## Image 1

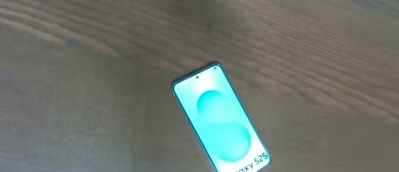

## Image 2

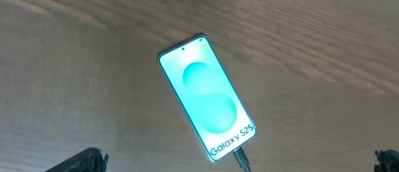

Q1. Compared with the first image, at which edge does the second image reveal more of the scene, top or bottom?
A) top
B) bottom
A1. B

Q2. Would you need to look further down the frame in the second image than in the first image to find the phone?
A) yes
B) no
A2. B

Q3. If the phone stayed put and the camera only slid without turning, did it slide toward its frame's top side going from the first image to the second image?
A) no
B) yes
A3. A

